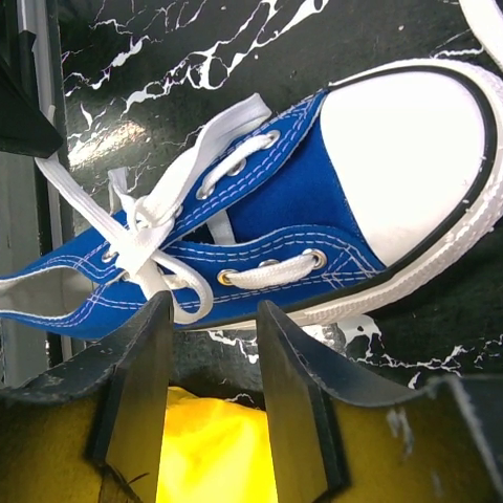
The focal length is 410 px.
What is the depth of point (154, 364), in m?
0.110
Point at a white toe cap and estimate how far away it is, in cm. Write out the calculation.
Pixel: (405, 131)
Edges: (381, 76), (440, 222)
Apparent size = √((440 − 381)² + (222 − 76)²) = 157 px
Physical size ≈ 5.4 cm
Depth = focal length × physical size ÷ apparent size = 410 × 5.4 ÷ 157 = 14.1 cm
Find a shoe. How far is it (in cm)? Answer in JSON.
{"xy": [323, 210], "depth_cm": 14.8}
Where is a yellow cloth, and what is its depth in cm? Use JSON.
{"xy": [216, 453], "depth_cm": 19.1}
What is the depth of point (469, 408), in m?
0.032
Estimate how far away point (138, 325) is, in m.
0.114
